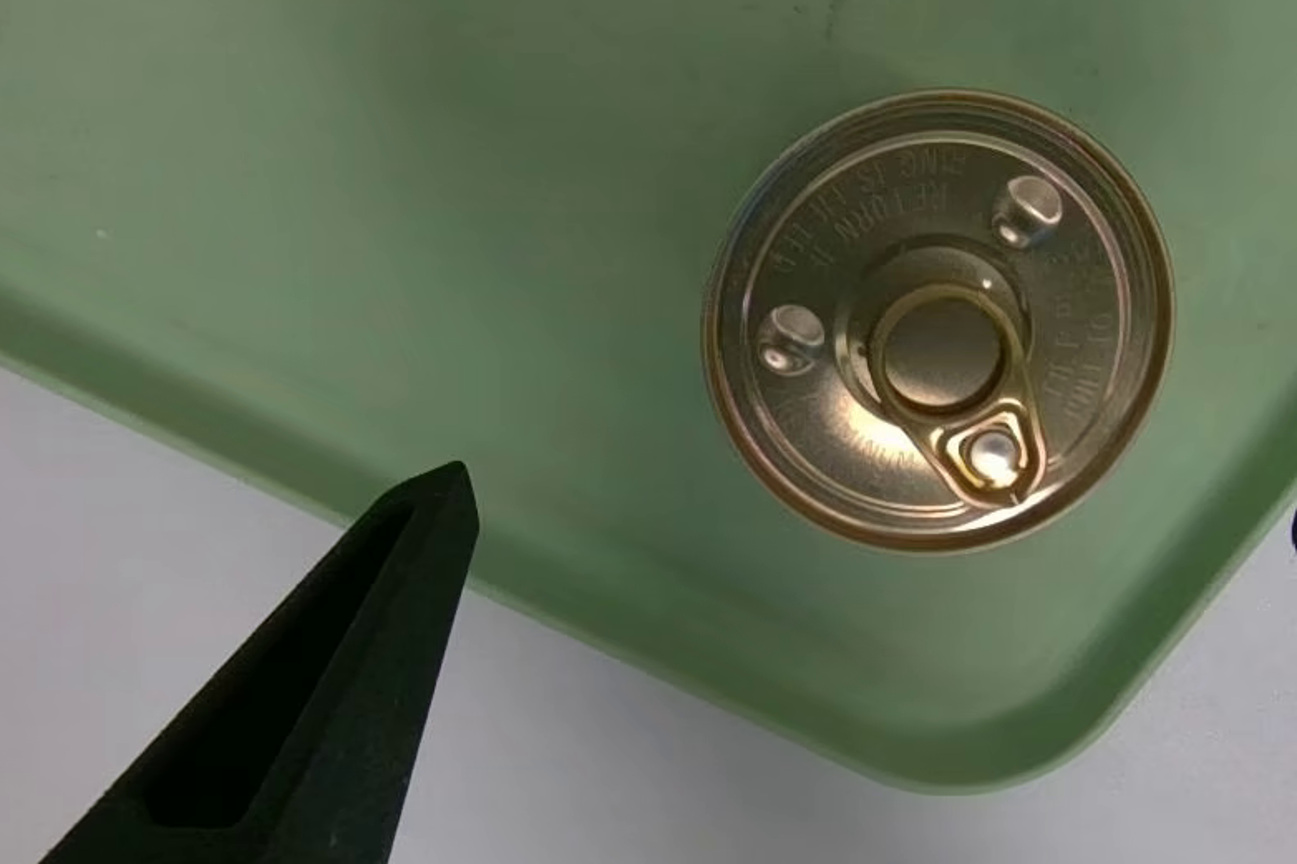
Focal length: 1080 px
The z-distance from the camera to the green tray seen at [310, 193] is 17.8 cm.
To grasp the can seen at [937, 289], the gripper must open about 6.5 cm.
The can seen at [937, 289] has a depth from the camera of 15.2 cm.
